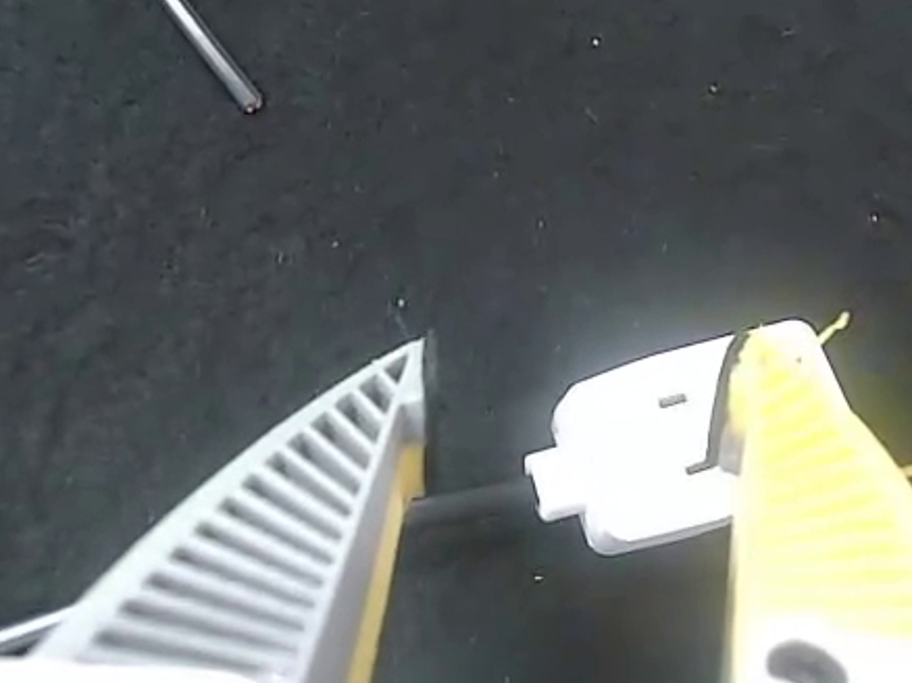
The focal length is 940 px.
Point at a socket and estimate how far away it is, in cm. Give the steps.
Position in the image: (646, 467)
Endpoints: (619, 368), (667, 543)
Size in the image = sqrt((667 - 619)**2 + (543 - 368)**2) = 181 px
True size ~ 2.9 cm
Distance = focal length * true size / size in the image = 940 * 2.9 / 181 = 15.1 cm
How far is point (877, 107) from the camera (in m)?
0.22
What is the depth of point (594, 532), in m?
0.16
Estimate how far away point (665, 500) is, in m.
0.15
